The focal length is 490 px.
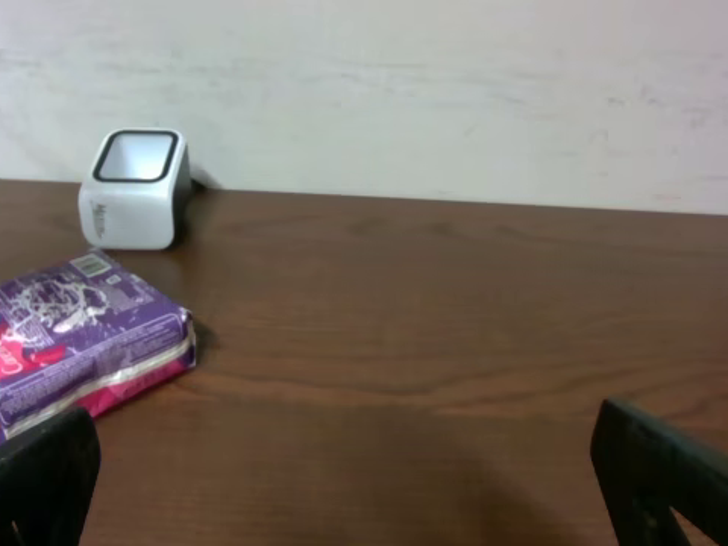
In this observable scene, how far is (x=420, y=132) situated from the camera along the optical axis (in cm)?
58.7

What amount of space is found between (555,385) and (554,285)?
0.460 ft

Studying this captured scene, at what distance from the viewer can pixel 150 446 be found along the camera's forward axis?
282 mm

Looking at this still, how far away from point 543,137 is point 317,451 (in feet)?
1.54

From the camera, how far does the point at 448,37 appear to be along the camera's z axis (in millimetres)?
534

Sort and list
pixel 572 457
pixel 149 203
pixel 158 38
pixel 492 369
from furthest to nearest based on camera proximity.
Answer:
pixel 158 38 > pixel 149 203 > pixel 492 369 > pixel 572 457

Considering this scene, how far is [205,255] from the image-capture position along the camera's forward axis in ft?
1.55

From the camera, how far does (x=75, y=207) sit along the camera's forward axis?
0.55 meters

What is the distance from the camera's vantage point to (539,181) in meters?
0.62

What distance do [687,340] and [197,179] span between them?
21.30 inches

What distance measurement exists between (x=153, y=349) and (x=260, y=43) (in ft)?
1.25

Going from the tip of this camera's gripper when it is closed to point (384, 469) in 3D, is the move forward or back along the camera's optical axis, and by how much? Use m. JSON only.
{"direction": "forward", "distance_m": 0.187}

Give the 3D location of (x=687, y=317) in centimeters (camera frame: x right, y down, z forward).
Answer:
(27.9, 3.9, 43.8)

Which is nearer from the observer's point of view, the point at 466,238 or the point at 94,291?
the point at 94,291

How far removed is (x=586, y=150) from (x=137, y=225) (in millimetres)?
514

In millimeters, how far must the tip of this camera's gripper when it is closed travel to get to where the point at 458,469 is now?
215

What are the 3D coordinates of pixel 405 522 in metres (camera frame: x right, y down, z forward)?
(0.021, 0.129, 0.256)

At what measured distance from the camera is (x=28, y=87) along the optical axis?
1.802 feet

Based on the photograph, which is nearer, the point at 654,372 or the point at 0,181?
the point at 654,372

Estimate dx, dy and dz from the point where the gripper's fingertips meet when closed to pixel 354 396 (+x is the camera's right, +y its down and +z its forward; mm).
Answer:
(-1, 48, 234)

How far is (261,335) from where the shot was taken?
377 millimetres

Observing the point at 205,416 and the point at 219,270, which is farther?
the point at 219,270

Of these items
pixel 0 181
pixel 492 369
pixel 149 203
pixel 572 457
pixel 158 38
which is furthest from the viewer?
pixel 0 181

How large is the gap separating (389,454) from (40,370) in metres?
0.20

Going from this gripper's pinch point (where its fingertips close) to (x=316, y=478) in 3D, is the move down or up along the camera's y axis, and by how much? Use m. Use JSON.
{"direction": "down", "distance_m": 0.080}

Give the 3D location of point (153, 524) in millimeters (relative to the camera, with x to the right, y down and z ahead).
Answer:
(-107, 128, 243)

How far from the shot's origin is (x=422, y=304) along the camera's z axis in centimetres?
42.8
